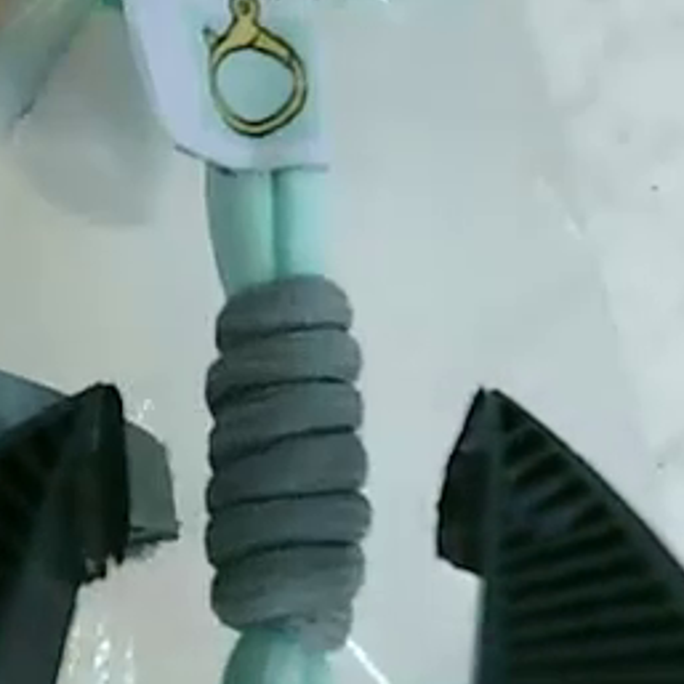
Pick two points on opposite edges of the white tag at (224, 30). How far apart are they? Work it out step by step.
Real size ≈ 2.2 cm
Edge pixels: (132, 33), (310, 28)
Size in pixels = sqrt((310 - 132)^2 + (33 - 28)^2) = 178 px
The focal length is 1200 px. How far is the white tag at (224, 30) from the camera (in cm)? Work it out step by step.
Distance = focal length * real size / size in pixels = 1200 * 2.2 / 178 = 14.8 cm
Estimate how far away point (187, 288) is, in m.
0.252
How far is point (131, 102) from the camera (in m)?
0.242
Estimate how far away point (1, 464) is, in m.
0.117
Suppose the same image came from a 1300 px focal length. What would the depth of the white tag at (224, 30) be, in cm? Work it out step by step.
Distance = focal length * real size / size in pixels = 1300 * 2.2 / 178 = 16.1 cm
